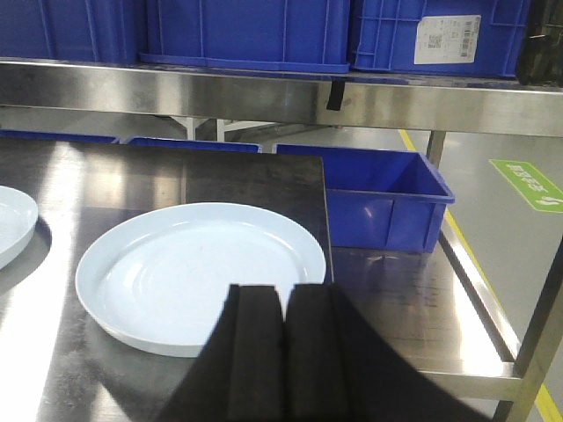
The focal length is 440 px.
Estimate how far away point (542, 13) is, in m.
0.667
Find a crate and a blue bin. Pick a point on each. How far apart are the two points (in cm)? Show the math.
Crate: pixel (388, 197), depth ≈ 108.3 cm
Blue bin: pixel (297, 35), depth ≈ 73.9 cm
Gap across the image ≈ 36.2 cm
Depth gap = 108.3 - 73.9 = 34.4 cm
Distance = sqrt(gap across the image^2 + depth gap^2) = sqrt(36.2^2 + 34.4^2) = 49.9 cm
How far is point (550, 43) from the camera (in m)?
0.655
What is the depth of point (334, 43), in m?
0.746
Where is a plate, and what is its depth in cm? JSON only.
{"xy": [155, 277], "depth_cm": 35.5}
